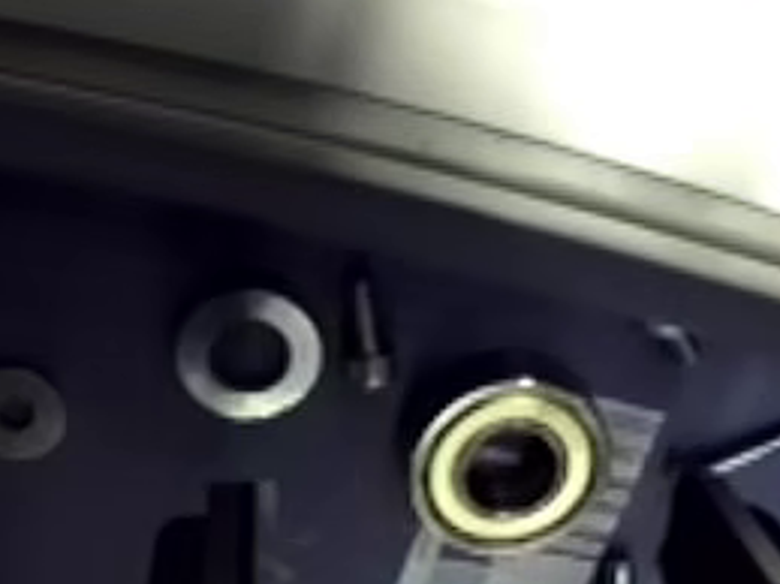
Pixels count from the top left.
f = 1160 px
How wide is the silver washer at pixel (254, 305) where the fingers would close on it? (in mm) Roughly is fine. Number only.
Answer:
23
